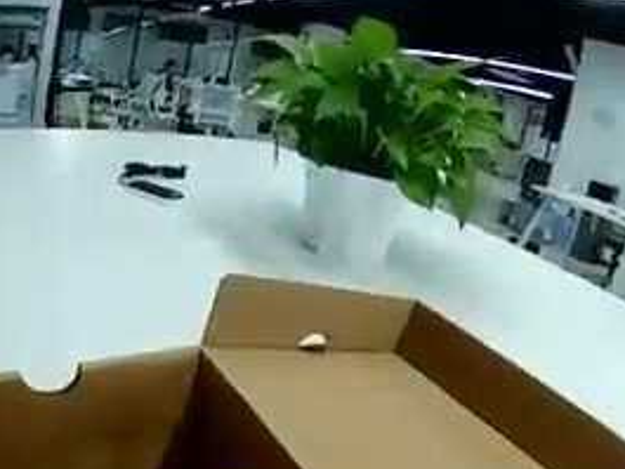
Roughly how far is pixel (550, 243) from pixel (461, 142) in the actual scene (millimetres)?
Roughly 3815 millimetres.
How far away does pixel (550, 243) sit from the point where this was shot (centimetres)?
Roughly 394.9 centimetres.
